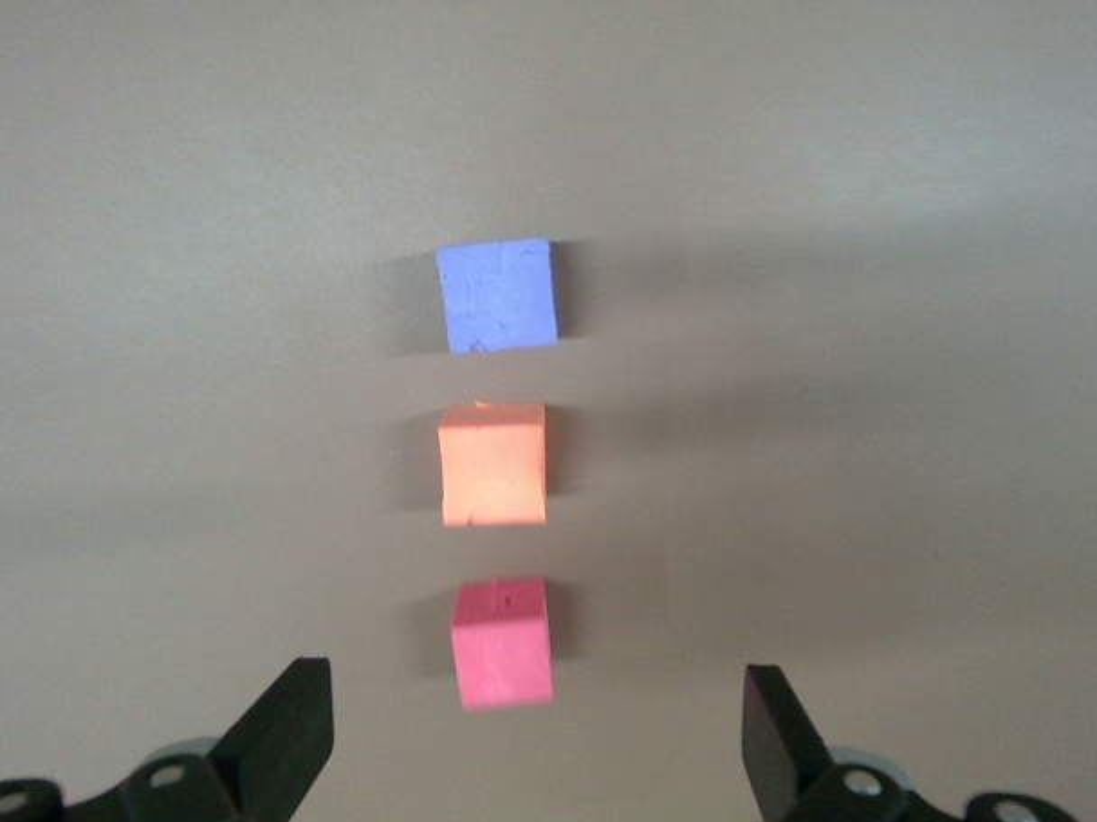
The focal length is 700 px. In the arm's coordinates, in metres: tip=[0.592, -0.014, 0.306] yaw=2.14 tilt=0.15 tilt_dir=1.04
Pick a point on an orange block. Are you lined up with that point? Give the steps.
Orange block: pixel (491, 442)
Spot straight below the gripper: (534, 448)
Gap right in the picture ≈ -0.026 m
Gap up in the picture ≈ 0.005 m
Picture right, in the arm's axes = (cos(yaw), sin(yaw)) = (cos(2.14), sin(2.14)) = (-0.539, 0.842)
Picture up, in the arm's axes = (-sin(yaw), cos(yaw)) = (-0.842, -0.539)
Move = gap right × picture right + gap up × picture up = -0.026 × (-0.539, 0.842) + 0.005 × (-0.842, -0.539) = (0.010, -0.025) m
New position = tip + move = (0.592, -0.014) + (0.010, -0.025) = (0.602, -0.039) m
Length of the move = √(0.010² + (-0.025)²) = 0.027 m
Lined up (within 0.02 m)? 0.027 ≥ 0.02, so no
